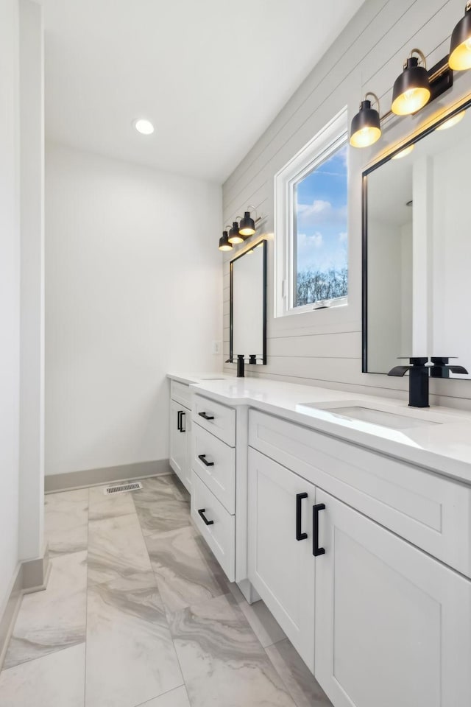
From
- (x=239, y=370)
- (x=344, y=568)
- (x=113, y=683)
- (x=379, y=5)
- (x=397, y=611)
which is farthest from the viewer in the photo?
(x=239, y=370)

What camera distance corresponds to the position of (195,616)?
1285mm

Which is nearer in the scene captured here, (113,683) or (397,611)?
(397,611)

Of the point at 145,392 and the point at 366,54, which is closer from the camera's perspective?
the point at 366,54

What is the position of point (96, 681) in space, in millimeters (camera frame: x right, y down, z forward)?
(-441, 1037, 1031)

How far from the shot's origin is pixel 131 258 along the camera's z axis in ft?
8.83

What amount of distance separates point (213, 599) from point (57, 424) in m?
1.72

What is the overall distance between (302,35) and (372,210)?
3.30 ft

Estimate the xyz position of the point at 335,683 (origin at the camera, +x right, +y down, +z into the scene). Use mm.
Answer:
(254, 833, 825)

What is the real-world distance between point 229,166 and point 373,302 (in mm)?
2012

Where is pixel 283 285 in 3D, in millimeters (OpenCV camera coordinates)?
(321, -453, 2172)

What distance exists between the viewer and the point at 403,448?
2.06 feet

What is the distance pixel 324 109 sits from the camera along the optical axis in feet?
5.57

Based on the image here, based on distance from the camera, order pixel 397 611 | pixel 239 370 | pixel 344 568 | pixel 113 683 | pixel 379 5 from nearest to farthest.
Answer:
1. pixel 397 611
2. pixel 344 568
3. pixel 113 683
4. pixel 379 5
5. pixel 239 370

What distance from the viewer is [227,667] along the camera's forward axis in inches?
42.2

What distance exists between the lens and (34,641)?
118cm

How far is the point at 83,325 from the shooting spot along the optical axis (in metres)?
2.53

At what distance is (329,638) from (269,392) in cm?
85

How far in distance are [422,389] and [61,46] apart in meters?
2.36

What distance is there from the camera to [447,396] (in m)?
1.10

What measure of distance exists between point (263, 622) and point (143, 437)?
1.75m

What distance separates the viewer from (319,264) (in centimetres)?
193
